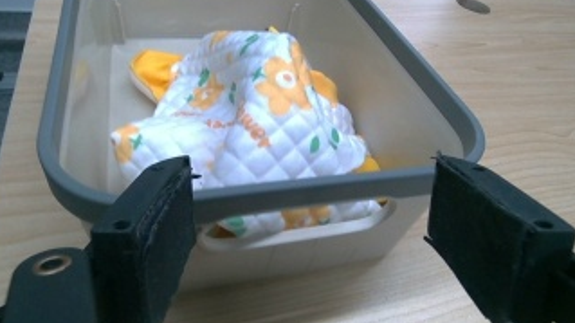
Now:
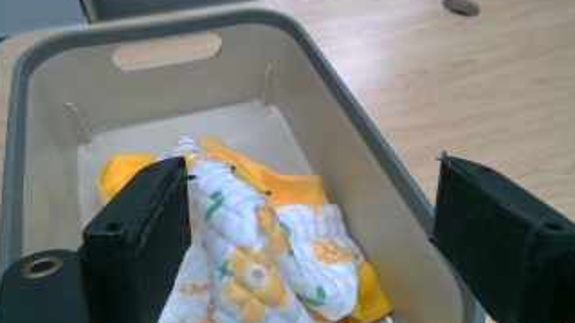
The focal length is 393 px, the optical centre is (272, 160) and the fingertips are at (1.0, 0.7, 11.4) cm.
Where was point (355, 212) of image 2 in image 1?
[365, 120]
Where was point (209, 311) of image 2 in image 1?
[239, 108]
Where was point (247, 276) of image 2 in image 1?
[277, 78]
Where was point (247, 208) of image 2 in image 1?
[282, 37]
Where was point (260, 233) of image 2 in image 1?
[291, 54]
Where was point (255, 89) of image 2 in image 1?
[281, 23]
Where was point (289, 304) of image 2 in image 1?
[311, 110]
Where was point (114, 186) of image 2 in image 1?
[145, 72]
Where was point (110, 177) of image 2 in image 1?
[142, 65]
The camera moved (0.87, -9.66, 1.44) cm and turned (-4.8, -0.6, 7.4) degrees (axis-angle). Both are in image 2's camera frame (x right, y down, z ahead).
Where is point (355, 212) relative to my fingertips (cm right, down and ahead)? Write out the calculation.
In image 1: (365, 120)
Lens distortion: small
Without the rotation = (365, 120) rotated by (4.8, 0.6, -7.4) degrees = (362, 74)
Shift in y = 74 - 212 = -138 px
Pixels from centre = 74 - 160 = -86 px
Depth = (focal length * move down - pixels from centre * move ahead) / shift = (393 * (-9.66) - (-86) * 1.44) / (-138) = (-3796.38 - (-123.84)) / (-138) = -3672.54 / (-138) = 26.6 cm
Right of the camera = (x - centre x) * depth / focal length = (355 - 272) * 26.6 / 393 = 5.6 cm
Down from the camera = (y - centre y) * depth / focal length = (212 - 160) * 26.6 / 393 = 3.5 cm
From the fingertips = (right, down, depth) - fingertips = (5.6, 3.5, 26.6) - (1.0, 0.7, 11.4) = (4.6, 2.8, 15.2) cm
If I closed now, would that point be between the fingertips? no
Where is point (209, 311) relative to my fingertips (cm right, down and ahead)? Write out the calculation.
In image 1: (239, 108)
Lens distortion: small
Without the rotation = (239, 108) rotated by (4.8, 0.6, -7.4) degrees = (234, 79)
Shift in y = 79 - 311 = -232 px
Pixels from centre = 79 - 160 = -81 px
Depth = (focal length * move down - pixels from centre * move ahead) / shift = (393 * (-9.66) - (-81) * 1.44) / (-232) = (-3796.38 - (-116.64)) / (-232) = -3679.74 / (-232) = 15.9 cm
Right of the camera = (x - centre x) * depth / focal length = (209 - 272) * 15.9 / 393 = -2.5 cm
Down from the camera = (y - centre y) * depth / focal length = (311 - 160) * 15.9 / 393 = 6.1 cm
From the fingertips = (right, down, depth) - fingertips = (-2.5, 6.1, 15.9) - (1.0, 0.7, 11.4) = (-3.5, 5.4, 4.5) cm
If I closed now, would that point be between the fingertips? no
